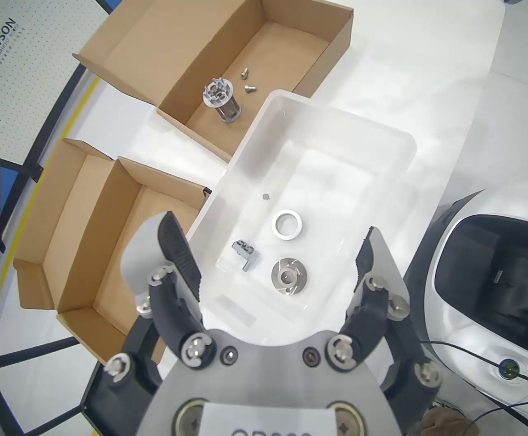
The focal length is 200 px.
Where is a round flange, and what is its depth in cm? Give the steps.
Position in the image: (288, 273)
Opposite edges: (289, 258), (289, 295)
Span in the image = 295 − 258 = 37 px
True span ≈ 5.8 cm
Depth = focal length × true span / span in the image = 200 × 5.8 / 37 = 31.4 cm
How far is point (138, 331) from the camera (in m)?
0.08
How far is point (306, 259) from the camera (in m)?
0.31
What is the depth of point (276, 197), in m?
0.34
